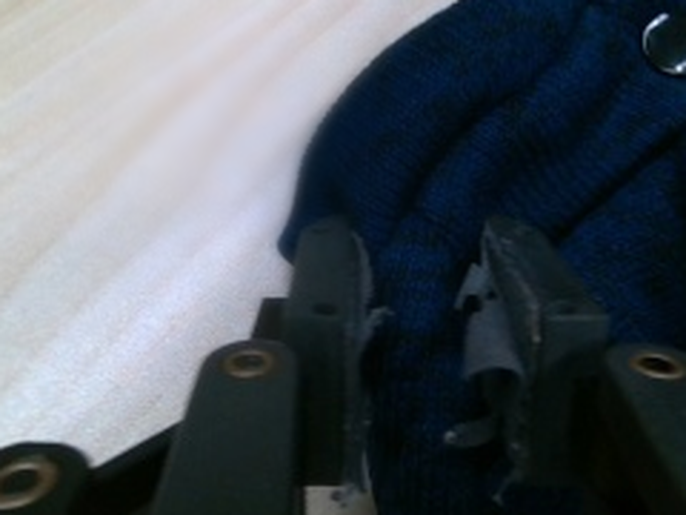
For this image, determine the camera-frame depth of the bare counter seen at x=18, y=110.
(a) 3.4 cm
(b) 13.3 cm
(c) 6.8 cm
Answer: b
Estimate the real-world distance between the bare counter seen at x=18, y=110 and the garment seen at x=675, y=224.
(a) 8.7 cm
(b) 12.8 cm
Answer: b
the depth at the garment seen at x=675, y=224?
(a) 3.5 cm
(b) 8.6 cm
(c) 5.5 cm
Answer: b
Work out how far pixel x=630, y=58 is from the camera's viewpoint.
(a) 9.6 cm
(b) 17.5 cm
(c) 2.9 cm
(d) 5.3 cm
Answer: a
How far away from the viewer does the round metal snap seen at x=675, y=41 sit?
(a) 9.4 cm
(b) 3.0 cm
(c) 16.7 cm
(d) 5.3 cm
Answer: a
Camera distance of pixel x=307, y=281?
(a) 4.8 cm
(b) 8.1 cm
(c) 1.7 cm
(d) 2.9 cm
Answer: b
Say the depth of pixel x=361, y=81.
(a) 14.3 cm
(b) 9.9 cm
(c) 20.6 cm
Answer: b
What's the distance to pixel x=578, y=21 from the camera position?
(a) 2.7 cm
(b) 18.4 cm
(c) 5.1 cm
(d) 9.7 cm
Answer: d
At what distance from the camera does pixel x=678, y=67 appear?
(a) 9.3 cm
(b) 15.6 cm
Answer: a
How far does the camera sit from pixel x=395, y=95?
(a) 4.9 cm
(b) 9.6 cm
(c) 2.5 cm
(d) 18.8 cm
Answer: b
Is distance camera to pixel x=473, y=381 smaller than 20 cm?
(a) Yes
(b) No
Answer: a
